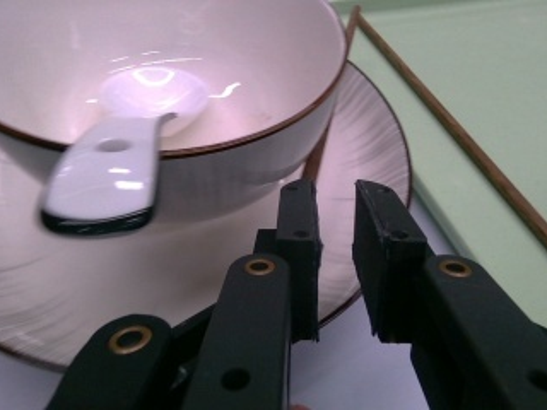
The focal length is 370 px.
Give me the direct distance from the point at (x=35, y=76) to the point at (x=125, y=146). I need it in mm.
86 millimetres
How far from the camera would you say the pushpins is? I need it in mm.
not found
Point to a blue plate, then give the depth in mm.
not in the image
